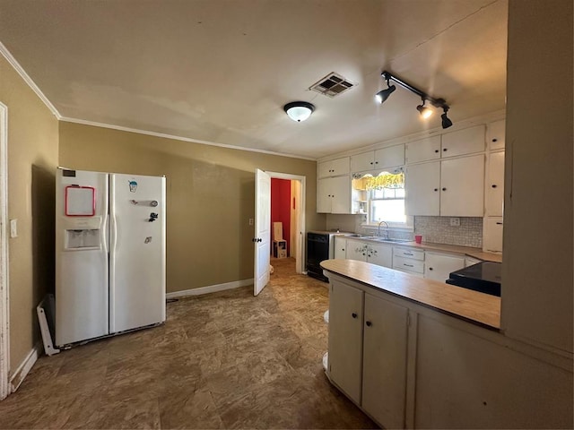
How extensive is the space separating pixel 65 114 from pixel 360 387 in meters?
4.10

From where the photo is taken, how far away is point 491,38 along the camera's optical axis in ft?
5.08

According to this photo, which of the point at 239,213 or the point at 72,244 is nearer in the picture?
the point at 72,244

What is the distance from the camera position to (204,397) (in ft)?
5.84

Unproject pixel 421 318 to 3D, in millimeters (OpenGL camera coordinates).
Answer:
(714, -548, -1277)

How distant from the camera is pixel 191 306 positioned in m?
3.38

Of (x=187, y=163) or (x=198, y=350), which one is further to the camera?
(x=187, y=163)

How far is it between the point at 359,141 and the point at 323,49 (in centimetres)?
247

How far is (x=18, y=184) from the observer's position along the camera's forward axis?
195cm

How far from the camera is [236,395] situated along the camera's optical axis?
1797 mm

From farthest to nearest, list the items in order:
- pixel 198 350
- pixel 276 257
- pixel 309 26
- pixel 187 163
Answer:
1. pixel 276 257
2. pixel 187 163
3. pixel 198 350
4. pixel 309 26

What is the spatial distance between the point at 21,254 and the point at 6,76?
1.38 m

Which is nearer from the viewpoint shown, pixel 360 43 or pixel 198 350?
pixel 360 43

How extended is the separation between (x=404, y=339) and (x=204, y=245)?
3277mm

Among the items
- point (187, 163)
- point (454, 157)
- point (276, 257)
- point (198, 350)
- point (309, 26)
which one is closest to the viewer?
point (309, 26)

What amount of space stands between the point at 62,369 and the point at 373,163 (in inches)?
180

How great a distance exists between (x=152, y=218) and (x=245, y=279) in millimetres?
2103

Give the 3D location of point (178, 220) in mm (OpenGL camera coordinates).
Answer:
(-1655, -89, -3699)

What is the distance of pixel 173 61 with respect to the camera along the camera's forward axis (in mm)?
1835

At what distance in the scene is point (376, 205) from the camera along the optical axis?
454 centimetres

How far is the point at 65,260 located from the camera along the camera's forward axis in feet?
7.65

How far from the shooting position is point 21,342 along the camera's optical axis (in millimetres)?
1975

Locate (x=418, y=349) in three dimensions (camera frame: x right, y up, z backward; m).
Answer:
(0.70, -0.72, -1.29)
